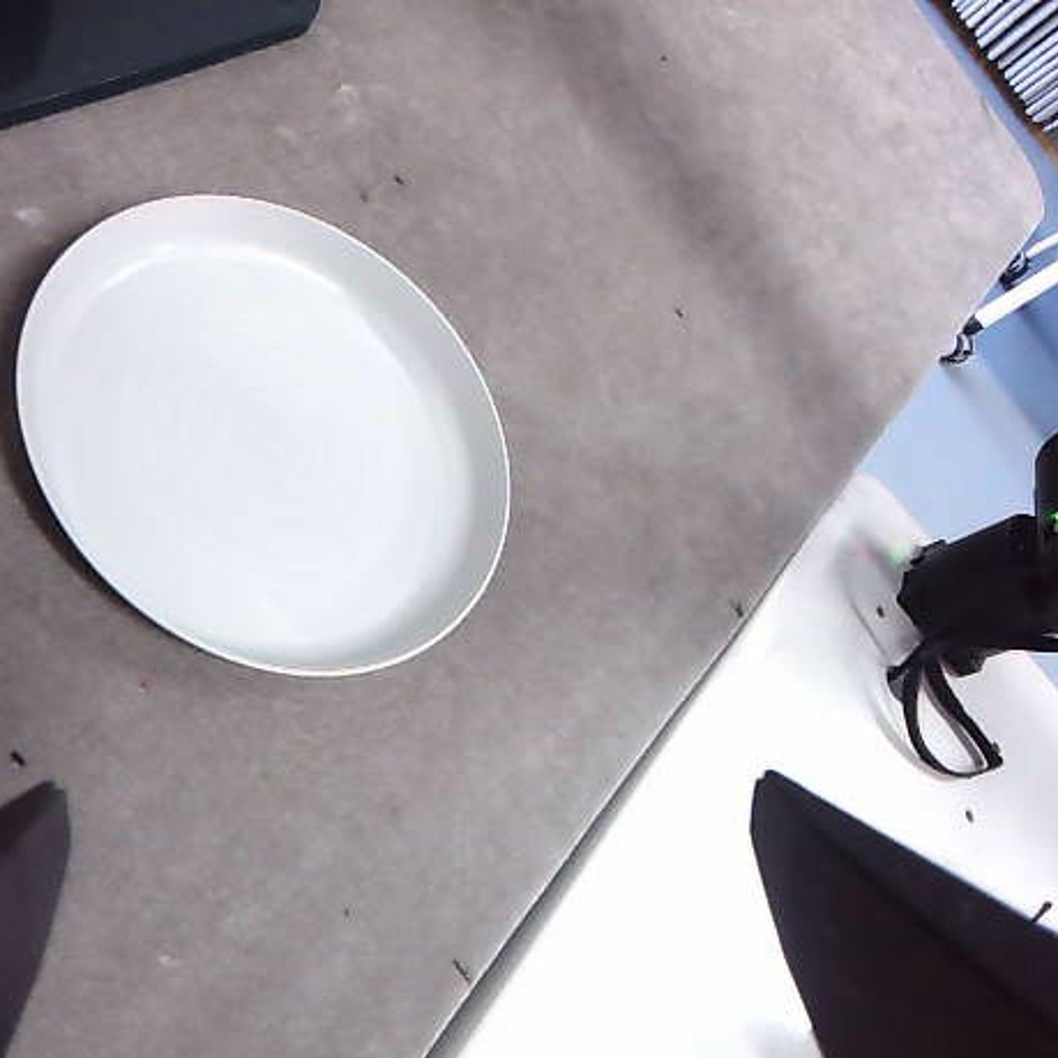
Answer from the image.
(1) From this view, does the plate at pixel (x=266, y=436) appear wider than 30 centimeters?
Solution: no
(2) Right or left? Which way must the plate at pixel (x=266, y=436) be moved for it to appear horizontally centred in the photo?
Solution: right
